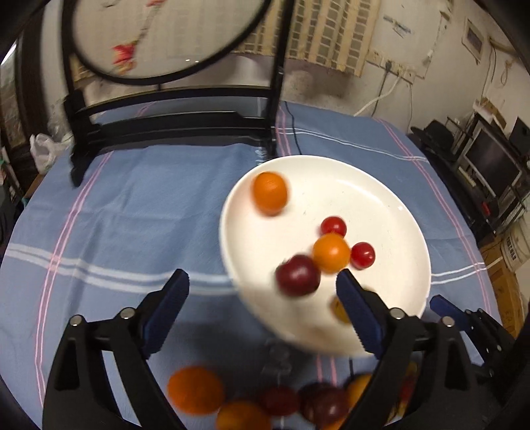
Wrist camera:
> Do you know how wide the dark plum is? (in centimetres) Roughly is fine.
4cm
